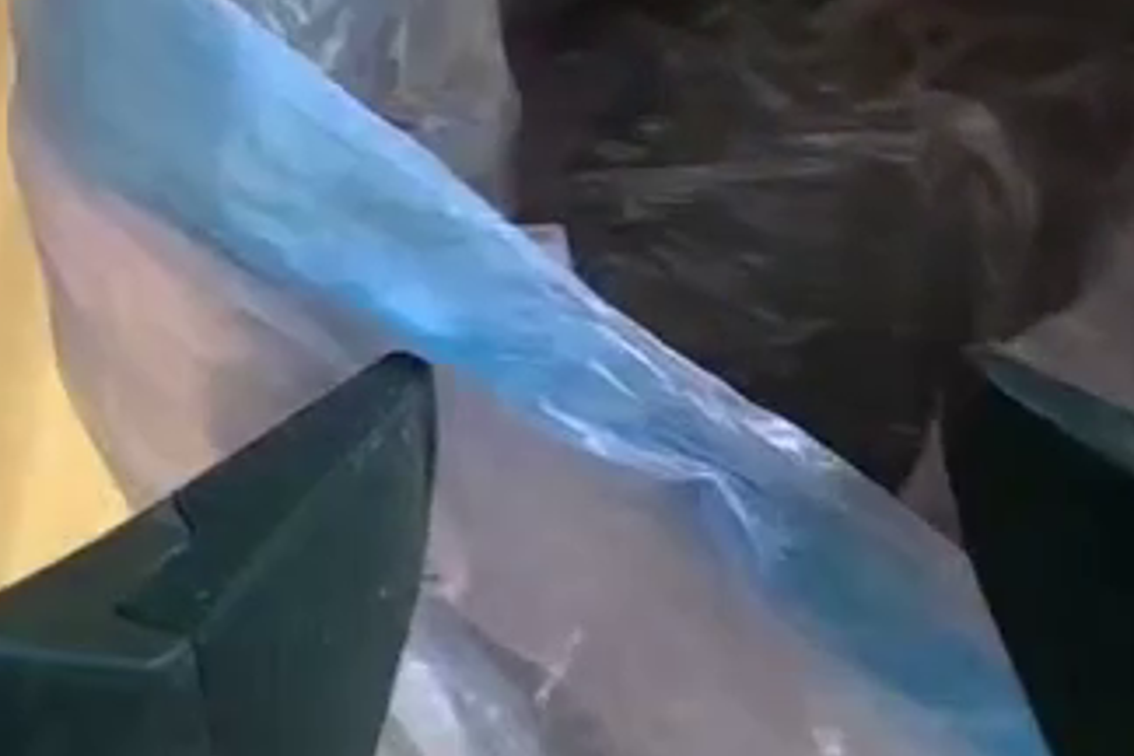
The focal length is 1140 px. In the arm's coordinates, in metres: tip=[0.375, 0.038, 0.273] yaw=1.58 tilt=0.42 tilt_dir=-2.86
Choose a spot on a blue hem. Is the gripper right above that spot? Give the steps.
Blue hem: at (495, 369)
Spot straight below the gripper: (704, 405)
Offset right in the image ≈ -0.019 m
Offset up in the image ≈ 0.003 m
Image right, in the arm's axes = (cos(yaw), sin(yaw)) = (cos(1.58), sin(1.58)) = (-0.009, 1.000)
Image up, in the arm's axes = (-sin(yaw), cos(yaw)) = (-1.000, -0.009)
Move = offset right * image right + offset up * image up = -0.019 * (-0.009, 1.000) + 0.003 * (-1.000, -0.009) = (-0.003, -0.019) m
Target = tip + move = (0.375, 0.038) + (-0.003, -0.019) = (0.372, 0.019) m
Length of the move = sqrt((-0.003)^2 + (-0.019)^2) = 0.019 m
Lined up (within 0.02 m)? 0.019 < 0.02, so yes
